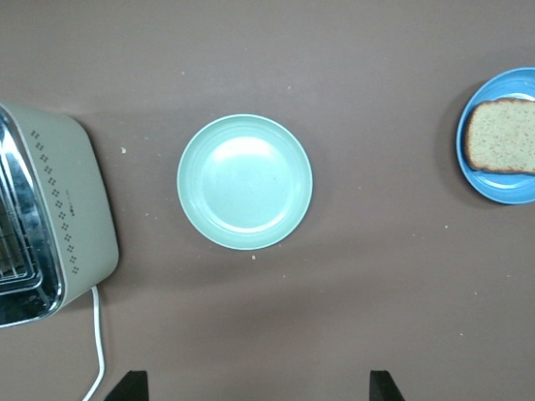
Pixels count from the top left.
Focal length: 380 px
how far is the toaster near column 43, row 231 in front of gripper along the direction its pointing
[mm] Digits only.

241

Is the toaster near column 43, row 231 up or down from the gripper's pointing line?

up

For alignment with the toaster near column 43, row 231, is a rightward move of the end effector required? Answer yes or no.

no

